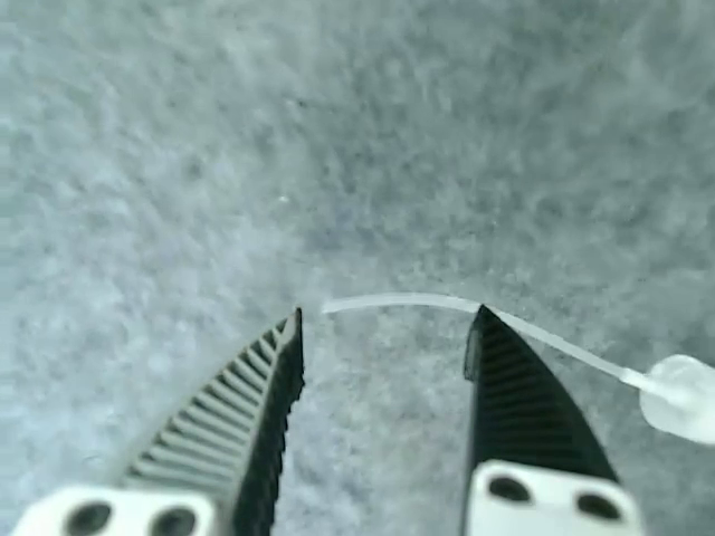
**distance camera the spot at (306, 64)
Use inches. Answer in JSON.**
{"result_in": 4.6}

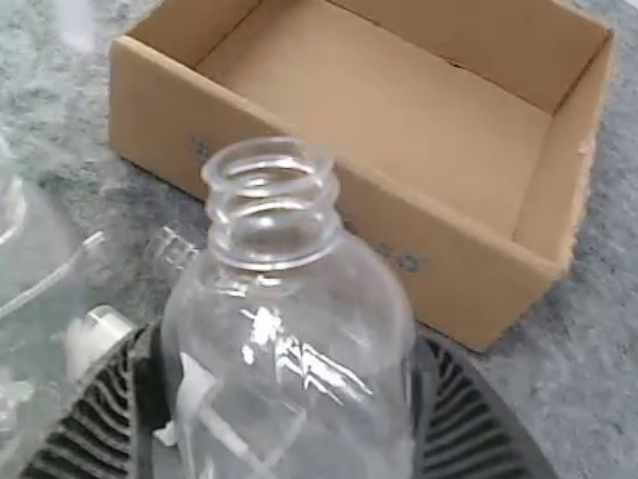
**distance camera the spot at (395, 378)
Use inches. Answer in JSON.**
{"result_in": 4.6}

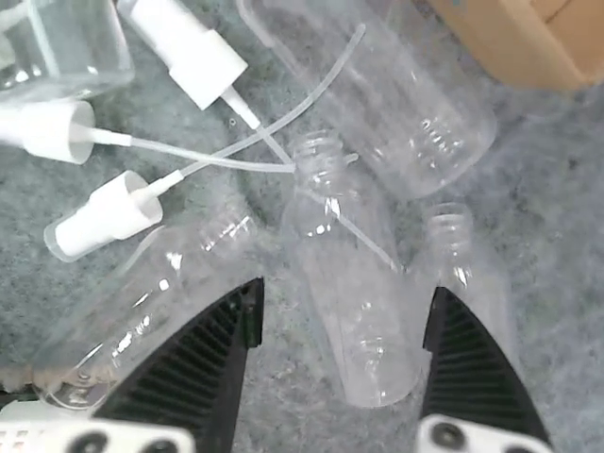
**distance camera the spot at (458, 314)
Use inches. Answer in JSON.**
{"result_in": 4.5}

